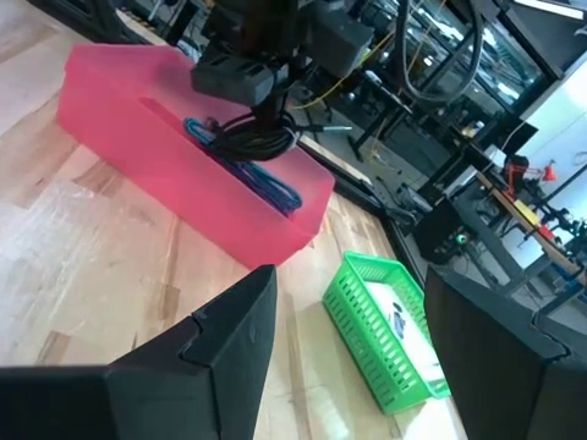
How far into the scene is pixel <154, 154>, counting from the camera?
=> 34.3 cm or so.
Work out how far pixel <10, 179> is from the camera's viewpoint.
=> Looks like 28.2 cm.
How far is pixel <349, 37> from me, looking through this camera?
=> The camera is 31.3 cm from pixel <349, 37>.
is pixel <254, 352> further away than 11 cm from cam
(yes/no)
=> No.
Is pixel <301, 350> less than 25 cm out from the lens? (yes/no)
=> No.
